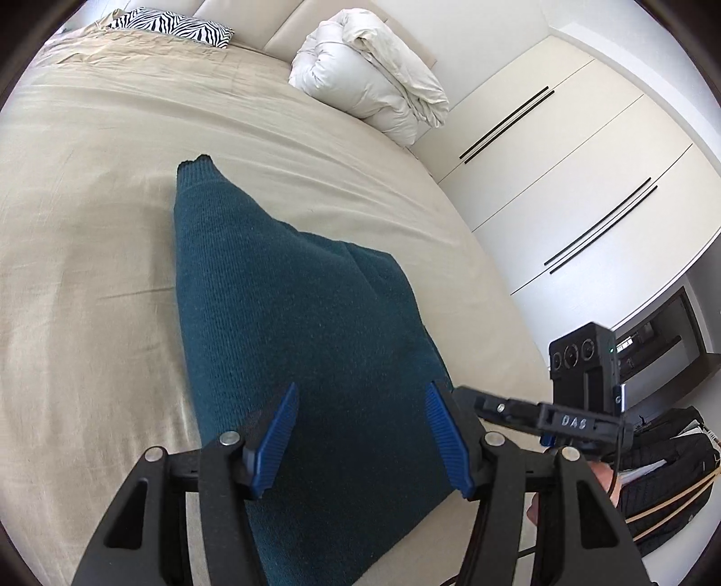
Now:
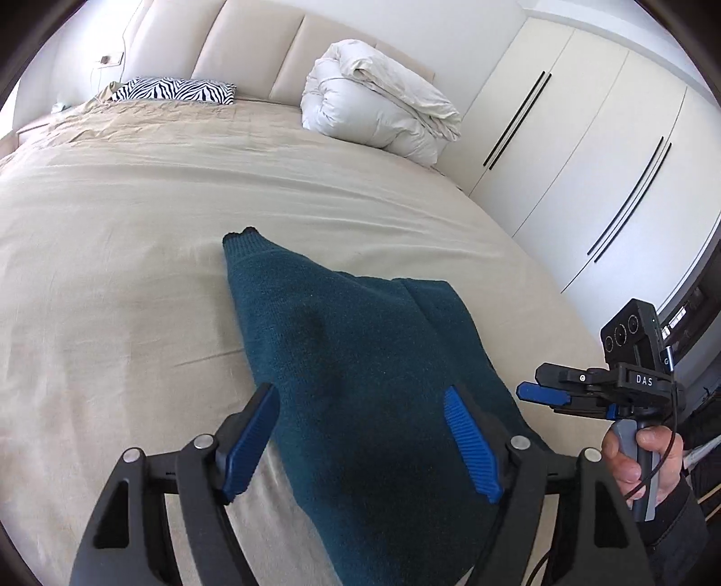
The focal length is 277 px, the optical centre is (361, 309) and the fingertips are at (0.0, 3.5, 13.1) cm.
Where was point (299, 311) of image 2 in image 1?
[233, 243]
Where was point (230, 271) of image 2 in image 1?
[176, 202]
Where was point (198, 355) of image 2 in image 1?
[126, 289]
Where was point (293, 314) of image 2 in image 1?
[225, 246]
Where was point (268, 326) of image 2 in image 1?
[197, 260]
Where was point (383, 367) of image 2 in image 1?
[319, 318]
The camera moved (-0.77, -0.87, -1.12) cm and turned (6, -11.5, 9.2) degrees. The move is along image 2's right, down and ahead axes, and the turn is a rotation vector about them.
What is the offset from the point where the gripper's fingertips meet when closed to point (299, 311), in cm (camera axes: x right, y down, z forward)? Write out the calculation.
Same point in image 1: (233, 243)
Lens distortion: too large to triangulate
Estimated depth ~ 19.4 cm
Right of the camera = (x - centre x) * depth / focal length = (299 - 361) * 19.4 / 277 = -4.3 cm
Down from the camera = (y - centre y) * depth / focal length = (311 - 309) * 19.4 / 277 = 0.1 cm
Offset = (right, down, depth) - fingertips = (-4.3, 0.1, 19.4) - (0.0, 3.5, 13.1) = (-4.3, -3.4, 6.3) cm
If I closed now, would that point be between the fingertips? no
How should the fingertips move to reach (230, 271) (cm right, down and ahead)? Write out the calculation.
Same point in image 1: (176, 202)
Lens distortion: too large to triangulate
Estimated depth ~ 22.1 cm
Right of the camera ~ -11.4 cm
Down from the camera ~ -3.3 cm
Offset = (right, down, depth) - fingertips = (-11.4, -3.3, 22.1) - (0.0, 3.5, 13.1) = (-11.4, -6.8, 9.0) cm
If I closed now, would that point be between the fingertips? no
